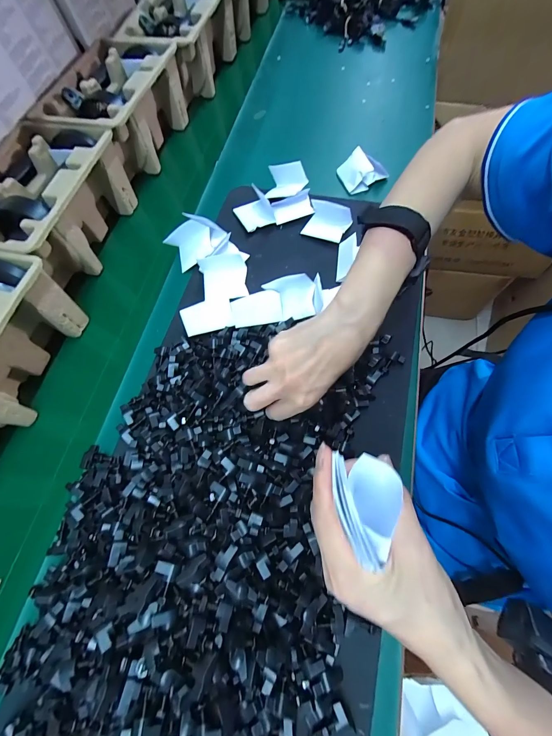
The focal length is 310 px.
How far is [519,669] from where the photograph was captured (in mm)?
204

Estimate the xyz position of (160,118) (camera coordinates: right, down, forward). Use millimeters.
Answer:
(-203, -440, 542)

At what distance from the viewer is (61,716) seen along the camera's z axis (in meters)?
0.228

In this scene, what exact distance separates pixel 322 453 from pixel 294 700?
0.698 ft

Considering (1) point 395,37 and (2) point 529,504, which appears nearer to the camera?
(2) point 529,504

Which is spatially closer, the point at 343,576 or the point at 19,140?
the point at 343,576

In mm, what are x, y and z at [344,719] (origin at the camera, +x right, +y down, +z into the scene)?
(53, 271, 236)

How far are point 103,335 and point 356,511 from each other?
44.3cm

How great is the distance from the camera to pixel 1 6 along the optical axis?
1.318 feet

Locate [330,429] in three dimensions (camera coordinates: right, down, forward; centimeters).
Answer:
(5.8, 6.5, 32.6)

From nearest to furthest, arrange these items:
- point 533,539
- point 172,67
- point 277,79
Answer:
point 533,539 < point 172,67 < point 277,79

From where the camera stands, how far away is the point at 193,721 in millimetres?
217

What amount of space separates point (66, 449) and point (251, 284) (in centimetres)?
33.4

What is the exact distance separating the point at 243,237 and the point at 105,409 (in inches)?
12.65

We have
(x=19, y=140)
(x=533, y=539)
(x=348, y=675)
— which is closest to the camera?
(x=533, y=539)

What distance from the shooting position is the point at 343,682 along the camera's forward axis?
0.255 m

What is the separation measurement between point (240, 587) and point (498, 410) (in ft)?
0.832

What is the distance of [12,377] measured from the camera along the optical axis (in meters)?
0.382

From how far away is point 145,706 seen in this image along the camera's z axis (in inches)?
8.41

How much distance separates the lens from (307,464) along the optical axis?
0.315 meters

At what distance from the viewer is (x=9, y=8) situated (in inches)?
16.15

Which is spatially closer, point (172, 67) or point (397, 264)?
point (397, 264)

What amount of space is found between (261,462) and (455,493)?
23.6cm
